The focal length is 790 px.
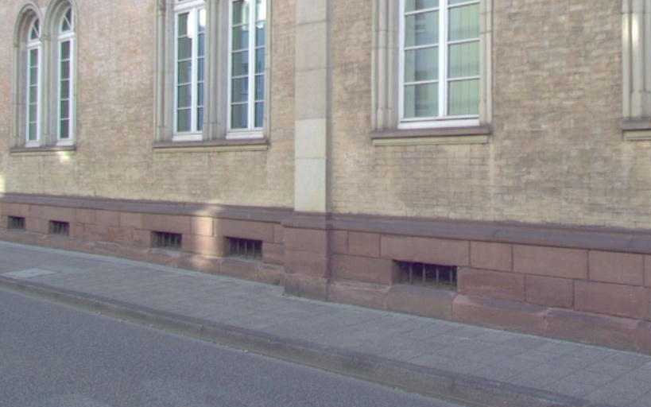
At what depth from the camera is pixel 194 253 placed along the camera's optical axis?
11298mm

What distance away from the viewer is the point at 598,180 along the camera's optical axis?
6513mm

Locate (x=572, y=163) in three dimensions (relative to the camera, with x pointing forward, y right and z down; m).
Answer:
(6.68, 2.12, -0.33)

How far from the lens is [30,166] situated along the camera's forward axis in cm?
1539

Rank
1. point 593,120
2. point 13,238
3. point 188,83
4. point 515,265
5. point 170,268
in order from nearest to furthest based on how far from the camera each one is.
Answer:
point 593,120
point 515,265
point 170,268
point 188,83
point 13,238

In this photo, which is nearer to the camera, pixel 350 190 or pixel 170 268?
pixel 350 190

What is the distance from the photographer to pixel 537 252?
22.4 ft

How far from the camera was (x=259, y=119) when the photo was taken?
10.9 m

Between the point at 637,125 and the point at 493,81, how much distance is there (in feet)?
4.93

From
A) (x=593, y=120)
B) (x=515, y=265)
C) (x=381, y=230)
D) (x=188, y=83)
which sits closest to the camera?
(x=593, y=120)

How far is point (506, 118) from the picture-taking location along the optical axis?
715 cm

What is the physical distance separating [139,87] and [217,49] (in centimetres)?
197

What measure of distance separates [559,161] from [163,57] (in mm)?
7155

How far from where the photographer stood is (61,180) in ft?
47.3

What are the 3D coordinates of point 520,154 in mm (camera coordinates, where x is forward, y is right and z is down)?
(7044, 1761, -428)

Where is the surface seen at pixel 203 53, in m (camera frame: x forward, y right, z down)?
(11.08, -1.69, -2.04)

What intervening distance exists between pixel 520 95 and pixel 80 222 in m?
8.96

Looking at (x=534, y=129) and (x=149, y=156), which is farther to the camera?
(x=149, y=156)

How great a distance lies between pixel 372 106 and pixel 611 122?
2.70m

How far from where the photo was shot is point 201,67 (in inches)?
466

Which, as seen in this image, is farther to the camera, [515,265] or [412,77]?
[412,77]

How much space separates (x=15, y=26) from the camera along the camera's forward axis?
1585 centimetres

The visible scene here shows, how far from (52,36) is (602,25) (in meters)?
11.4
